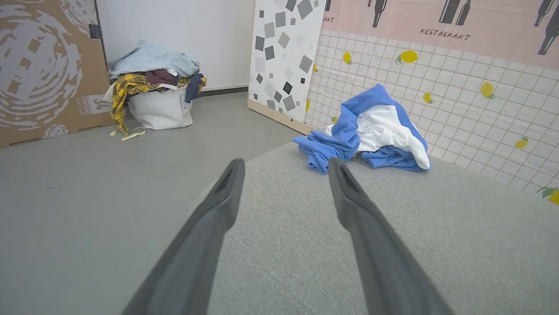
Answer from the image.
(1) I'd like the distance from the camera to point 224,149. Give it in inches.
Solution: about 45.2 in
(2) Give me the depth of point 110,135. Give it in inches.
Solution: about 44.3 in
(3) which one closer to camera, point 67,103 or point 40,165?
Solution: point 40,165
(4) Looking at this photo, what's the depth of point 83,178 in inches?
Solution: about 32.8 in
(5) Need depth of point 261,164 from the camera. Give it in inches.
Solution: about 16.4 in
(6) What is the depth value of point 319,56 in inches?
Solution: about 45.8 in
